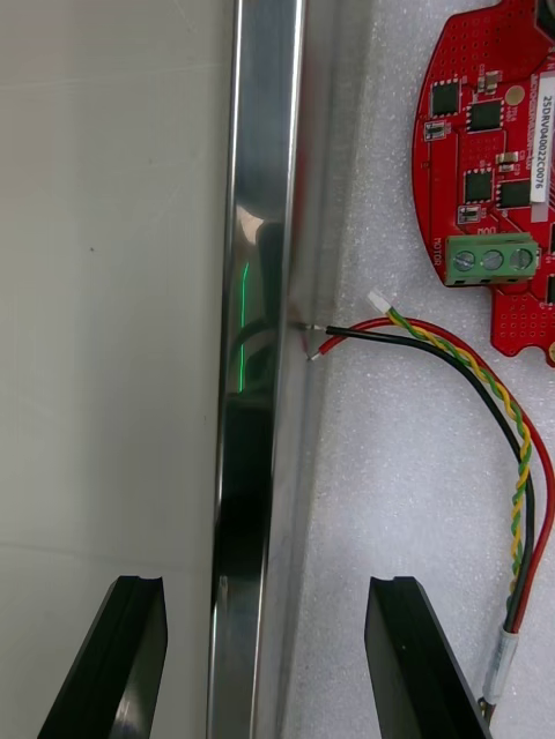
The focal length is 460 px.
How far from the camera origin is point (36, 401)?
128 millimetres

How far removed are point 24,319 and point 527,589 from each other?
150 mm

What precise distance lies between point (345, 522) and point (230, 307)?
70 mm

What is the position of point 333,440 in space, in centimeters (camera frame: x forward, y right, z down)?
(11.5, 1.7, 1.8)

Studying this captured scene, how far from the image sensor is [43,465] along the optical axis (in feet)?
0.435

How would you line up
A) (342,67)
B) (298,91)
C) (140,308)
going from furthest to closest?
(140,308), (342,67), (298,91)

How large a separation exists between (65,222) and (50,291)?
18mm

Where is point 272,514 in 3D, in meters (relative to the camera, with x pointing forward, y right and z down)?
(0.092, 0.001, 0.029)

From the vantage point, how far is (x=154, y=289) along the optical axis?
0.378ft

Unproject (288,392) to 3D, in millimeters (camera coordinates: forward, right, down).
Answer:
(90, 4, 5)

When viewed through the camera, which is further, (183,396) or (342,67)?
(183,396)

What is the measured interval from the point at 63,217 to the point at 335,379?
0.079m

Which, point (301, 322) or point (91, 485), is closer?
point (301, 322)

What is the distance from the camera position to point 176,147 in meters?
0.106

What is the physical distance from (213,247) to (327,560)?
0.088 meters

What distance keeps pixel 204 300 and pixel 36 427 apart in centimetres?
6.3

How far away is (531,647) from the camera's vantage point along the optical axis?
0.125 meters

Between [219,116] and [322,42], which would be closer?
[322,42]

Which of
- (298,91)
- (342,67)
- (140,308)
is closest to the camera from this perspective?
(298,91)

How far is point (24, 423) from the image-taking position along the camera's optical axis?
0.130 m

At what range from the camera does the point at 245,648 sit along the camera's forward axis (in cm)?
10.1

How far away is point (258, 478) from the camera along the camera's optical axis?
0.090m

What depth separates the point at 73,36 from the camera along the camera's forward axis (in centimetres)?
10.2
